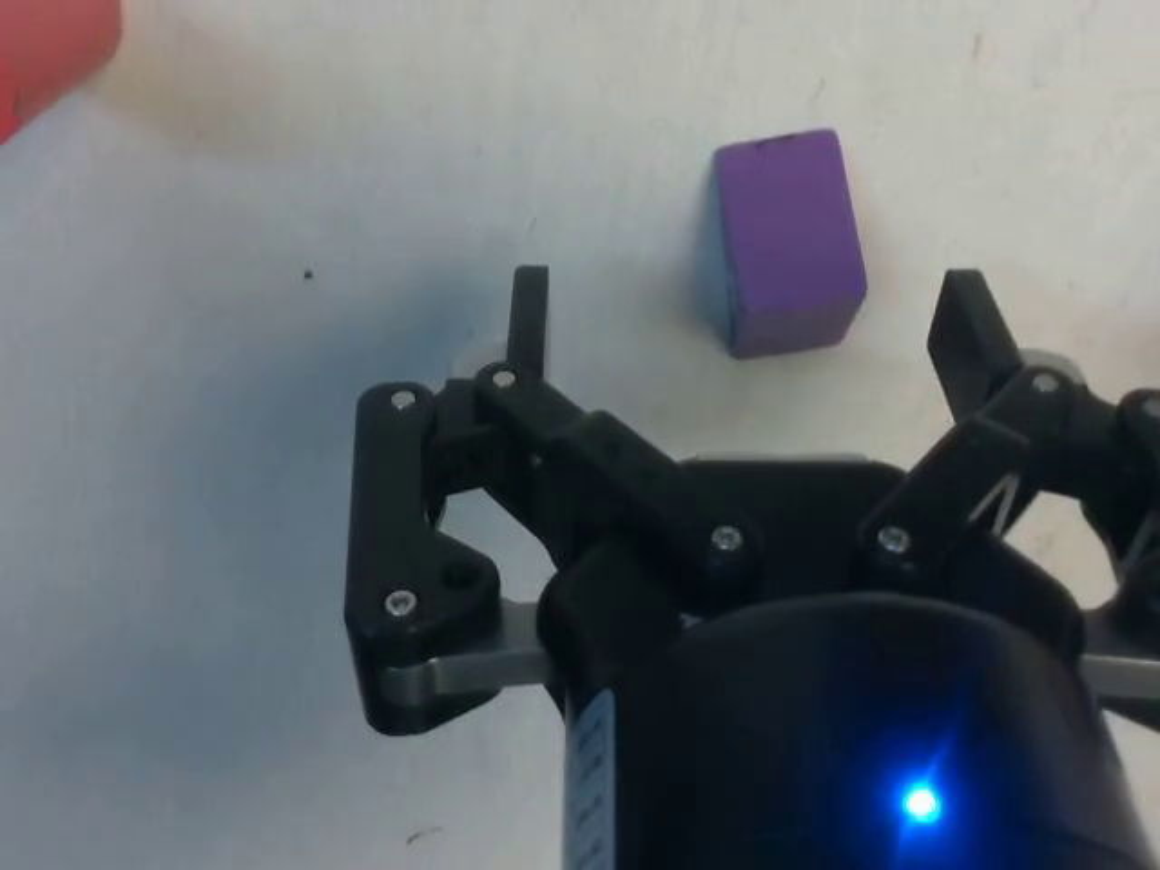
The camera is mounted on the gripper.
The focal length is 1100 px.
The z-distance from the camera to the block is 252 millimetres.
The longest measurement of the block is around 55 millimetres.
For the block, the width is 30 millimetres.
